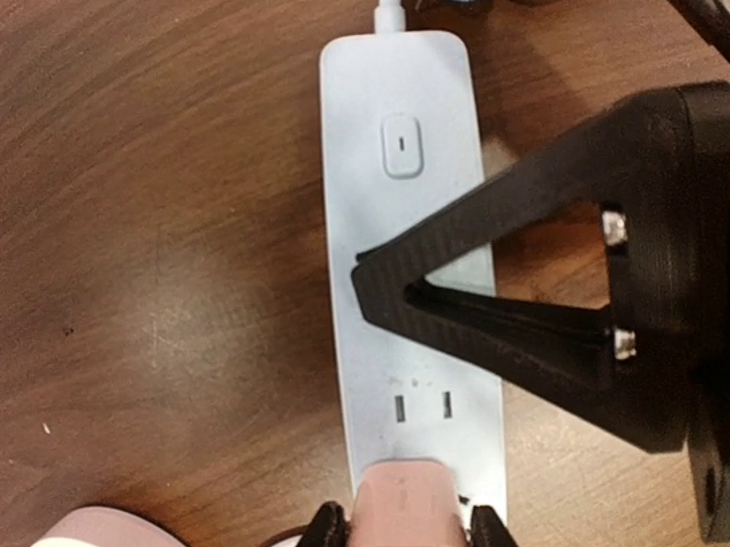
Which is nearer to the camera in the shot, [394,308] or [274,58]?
[394,308]

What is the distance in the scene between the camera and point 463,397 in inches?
4.49

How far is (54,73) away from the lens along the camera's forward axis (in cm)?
15.7

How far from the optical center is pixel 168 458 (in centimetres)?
15.7

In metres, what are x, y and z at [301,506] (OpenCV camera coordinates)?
(-0.025, 0.087, 0.154)

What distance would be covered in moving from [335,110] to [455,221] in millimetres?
55

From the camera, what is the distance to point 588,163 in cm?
6.3

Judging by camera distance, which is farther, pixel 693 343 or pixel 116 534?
pixel 116 534

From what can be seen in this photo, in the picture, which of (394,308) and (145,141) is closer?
(394,308)

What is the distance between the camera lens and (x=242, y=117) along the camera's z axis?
15.3cm

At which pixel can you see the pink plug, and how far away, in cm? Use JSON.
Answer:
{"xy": [408, 507], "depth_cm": 8.6}

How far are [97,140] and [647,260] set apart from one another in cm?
18.7

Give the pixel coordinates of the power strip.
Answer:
(405, 225)

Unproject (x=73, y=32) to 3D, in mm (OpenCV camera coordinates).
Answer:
(-133, -108, 156)

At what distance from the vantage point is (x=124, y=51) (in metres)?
0.155

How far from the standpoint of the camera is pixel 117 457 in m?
0.158

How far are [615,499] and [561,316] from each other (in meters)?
0.109

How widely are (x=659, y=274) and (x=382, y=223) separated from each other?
0.235 ft

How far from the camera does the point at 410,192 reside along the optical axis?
0.117 m
